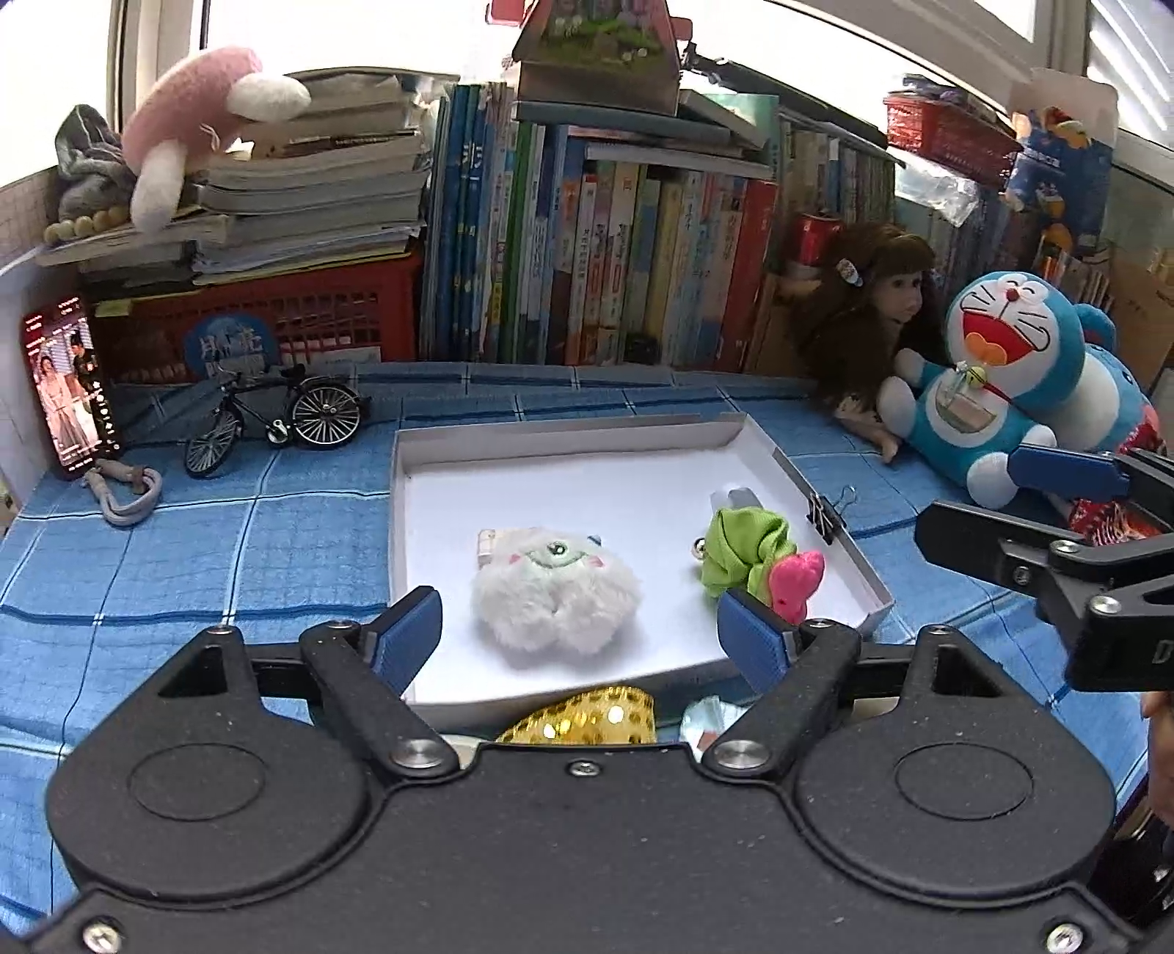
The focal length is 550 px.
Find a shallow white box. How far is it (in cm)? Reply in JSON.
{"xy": [566, 443], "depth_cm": 44.1}
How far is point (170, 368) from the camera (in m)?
0.425
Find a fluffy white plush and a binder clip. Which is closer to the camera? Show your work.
Fluffy white plush: pixel (552, 596), depth ≈ 29.3 cm
Binder clip: pixel (830, 508), depth ≈ 37.3 cm
Compare the depths: 29.3 < 37.3
Closer to the camera: fluffy white plush
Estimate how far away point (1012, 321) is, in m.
0.400
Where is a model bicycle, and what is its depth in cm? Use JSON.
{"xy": [275, 417], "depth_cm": 42.6}
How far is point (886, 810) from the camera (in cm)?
4.5
